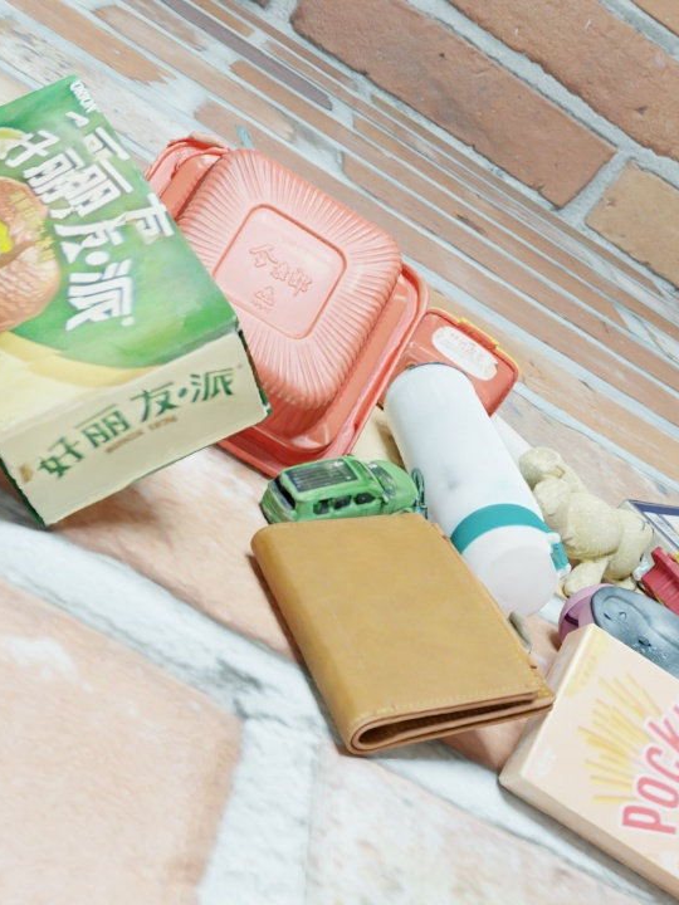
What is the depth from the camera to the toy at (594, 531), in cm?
77.7
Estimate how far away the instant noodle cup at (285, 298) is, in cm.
64.7
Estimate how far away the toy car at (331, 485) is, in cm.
62.8
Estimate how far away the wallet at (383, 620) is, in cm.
54.1
